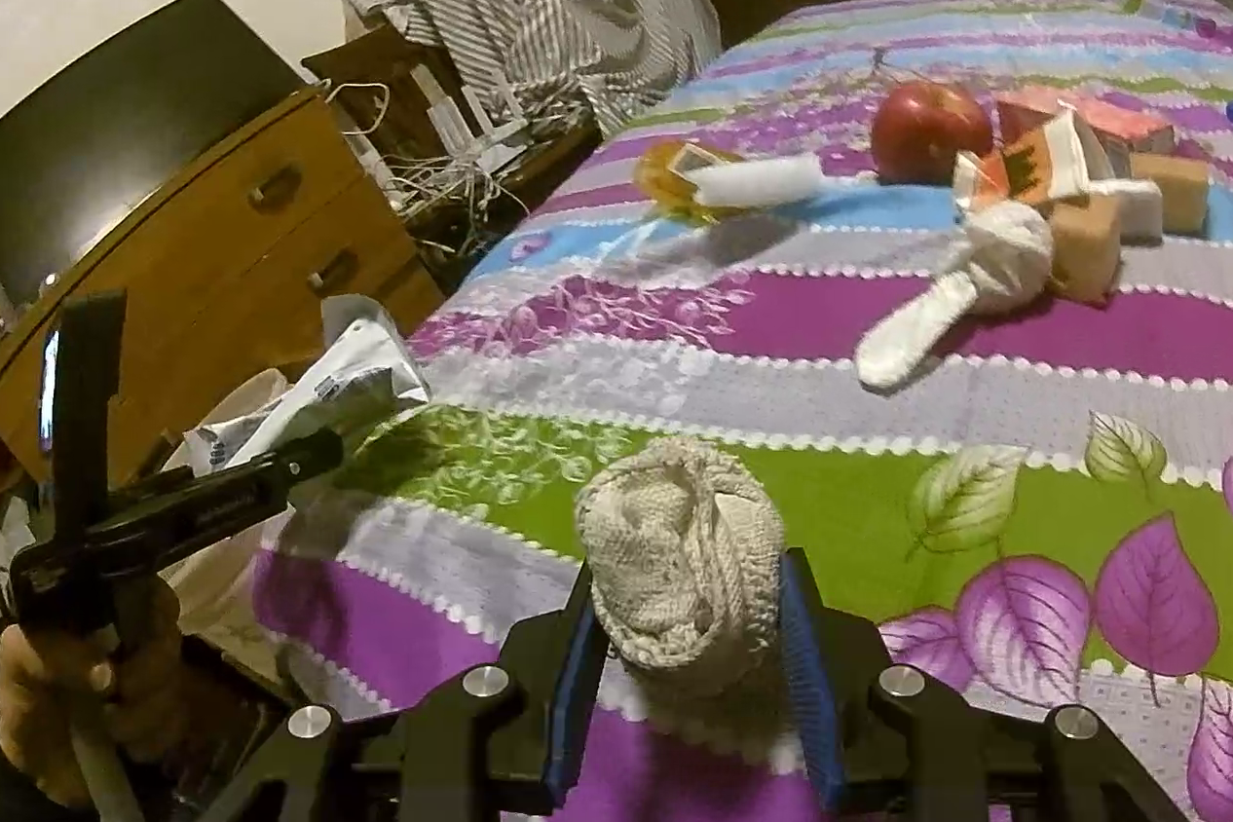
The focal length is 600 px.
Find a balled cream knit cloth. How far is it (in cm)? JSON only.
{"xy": [681, 535], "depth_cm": 10.4}
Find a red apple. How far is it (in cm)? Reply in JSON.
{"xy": [924, 122], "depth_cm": 30.1}
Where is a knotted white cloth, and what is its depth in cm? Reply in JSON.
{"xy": [999, 253], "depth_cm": 19.9}
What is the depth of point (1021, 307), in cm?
21.4
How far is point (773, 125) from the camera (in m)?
0.51
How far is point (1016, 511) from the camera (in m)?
0.15
